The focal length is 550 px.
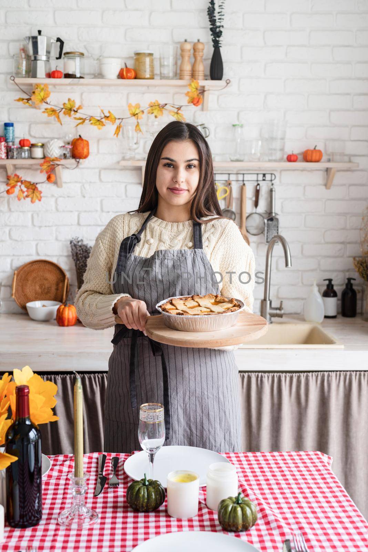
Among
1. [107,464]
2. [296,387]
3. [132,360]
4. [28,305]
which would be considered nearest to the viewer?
[107,464]

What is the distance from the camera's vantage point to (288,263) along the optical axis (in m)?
2.49

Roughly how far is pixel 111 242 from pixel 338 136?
1.71 meters

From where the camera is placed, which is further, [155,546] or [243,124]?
[243,124]

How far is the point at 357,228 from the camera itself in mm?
3045

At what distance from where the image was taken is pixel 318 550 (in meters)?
1.00

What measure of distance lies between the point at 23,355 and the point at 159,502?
140 cm

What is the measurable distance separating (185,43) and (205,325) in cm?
193

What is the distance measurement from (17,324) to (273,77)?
1866mm

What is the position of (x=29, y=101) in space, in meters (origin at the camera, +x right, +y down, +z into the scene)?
(-0.81, -0.91, 2.88)

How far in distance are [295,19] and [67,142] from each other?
4.47 ft

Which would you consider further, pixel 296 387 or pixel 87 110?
pixel 87 110

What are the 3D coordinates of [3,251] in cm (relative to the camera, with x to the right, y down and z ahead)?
(-99, -14, 301)

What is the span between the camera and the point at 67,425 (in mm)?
2393

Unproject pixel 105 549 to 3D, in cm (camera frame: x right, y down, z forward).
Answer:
(-15, 50, 101)

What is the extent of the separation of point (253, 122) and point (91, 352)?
1507 millimetres

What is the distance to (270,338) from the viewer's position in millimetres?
2840

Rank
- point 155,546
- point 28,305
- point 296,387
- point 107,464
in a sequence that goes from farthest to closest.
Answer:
point 28,305
point 296,387
point 107,464
point 155,546

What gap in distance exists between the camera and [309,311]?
2.89 meters

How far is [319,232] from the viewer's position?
304 cm

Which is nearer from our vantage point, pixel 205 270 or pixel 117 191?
pixel 205 270

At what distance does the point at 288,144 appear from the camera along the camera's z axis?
298 centimetres

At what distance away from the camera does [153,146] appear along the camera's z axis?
1805mm
